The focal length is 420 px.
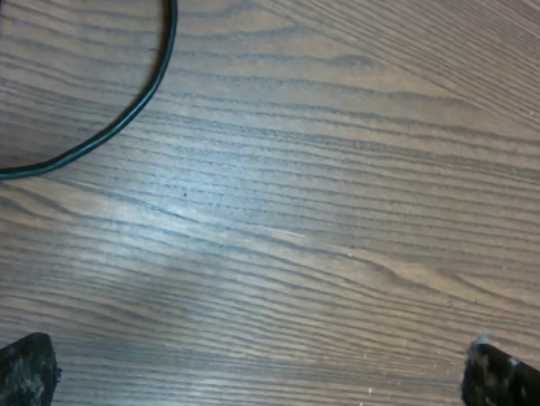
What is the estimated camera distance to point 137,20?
21.1cm

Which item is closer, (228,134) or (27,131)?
(27,131)

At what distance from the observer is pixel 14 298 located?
0.188m

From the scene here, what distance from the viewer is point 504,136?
1.025 ft

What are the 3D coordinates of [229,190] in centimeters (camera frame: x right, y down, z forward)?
(-2.2, -0.7, 22.9)

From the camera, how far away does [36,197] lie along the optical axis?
0.632ft

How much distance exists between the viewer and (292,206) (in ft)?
0.798

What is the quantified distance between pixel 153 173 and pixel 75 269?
59mm

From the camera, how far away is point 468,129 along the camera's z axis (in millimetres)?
298

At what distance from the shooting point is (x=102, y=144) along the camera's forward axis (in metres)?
0.204

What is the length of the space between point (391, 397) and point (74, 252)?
212 millimetres

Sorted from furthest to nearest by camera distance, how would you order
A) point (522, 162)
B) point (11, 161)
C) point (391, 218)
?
1. point (522, 162)
2. point (391, 218)
3. point (11, 161)

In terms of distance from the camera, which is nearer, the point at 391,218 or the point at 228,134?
the point at 228,134

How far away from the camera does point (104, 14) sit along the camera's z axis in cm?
20.5

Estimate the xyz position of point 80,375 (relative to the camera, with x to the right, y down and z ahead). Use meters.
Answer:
(-0.091, 0.083, 0.198)

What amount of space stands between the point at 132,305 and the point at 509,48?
31.8 centimetres

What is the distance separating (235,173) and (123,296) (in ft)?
0.281

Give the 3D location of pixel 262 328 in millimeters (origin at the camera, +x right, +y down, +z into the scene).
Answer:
(-4, 71, 235)

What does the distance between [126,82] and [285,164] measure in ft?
0.311

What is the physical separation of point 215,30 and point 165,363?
178 mm

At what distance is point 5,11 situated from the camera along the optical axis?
7.45 inches

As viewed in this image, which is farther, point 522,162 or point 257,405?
point 522,162

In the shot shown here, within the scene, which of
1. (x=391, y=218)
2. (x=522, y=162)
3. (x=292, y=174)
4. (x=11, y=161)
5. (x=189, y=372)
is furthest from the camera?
(x=522, y=162)
